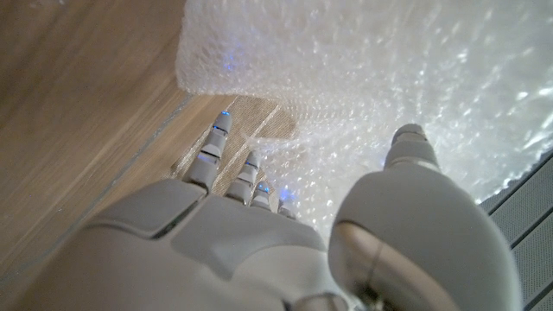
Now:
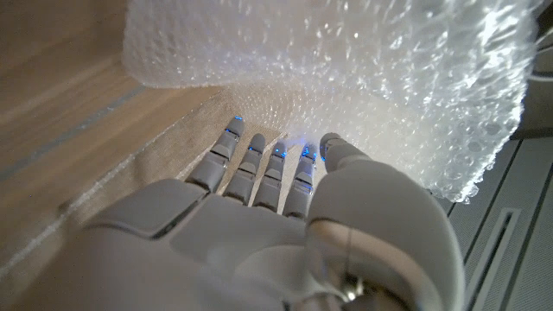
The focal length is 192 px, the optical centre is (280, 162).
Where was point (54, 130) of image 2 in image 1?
[164, 114]
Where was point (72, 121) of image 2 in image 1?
[173, 106]
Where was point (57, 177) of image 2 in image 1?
[169, 146]
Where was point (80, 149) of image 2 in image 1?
[180, 125]
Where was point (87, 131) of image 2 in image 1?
[183, 111]
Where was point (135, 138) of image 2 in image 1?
[213, 110]
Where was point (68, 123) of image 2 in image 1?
[171, 108]
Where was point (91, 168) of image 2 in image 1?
[187, 138]
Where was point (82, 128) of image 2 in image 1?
[179, 109]
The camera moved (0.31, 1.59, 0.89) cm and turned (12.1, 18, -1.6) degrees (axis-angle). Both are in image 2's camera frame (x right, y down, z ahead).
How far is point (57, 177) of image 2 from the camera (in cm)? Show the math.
In image 1: (169, 146)
Lens distortion: small
With the camera's turn undone = (169, 146) rotated by (-12.1, -18, 1.6) degrees = (66, 183)
Parallax in x = 66 - 57 = 9 px, too small to triangulate
Depth ≈ 30.8 cm
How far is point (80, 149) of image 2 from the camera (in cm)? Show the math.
In image 1: (180, 125)
Lens distortion: small
With the camera's turn undone = (180, 125) rotated by (-12.1, -18, 1.6) degrees = (89, 158)
Parallax in x = 89 - 80 = 9 px, too small to triangulate
Depth ≈ 28.4 cm
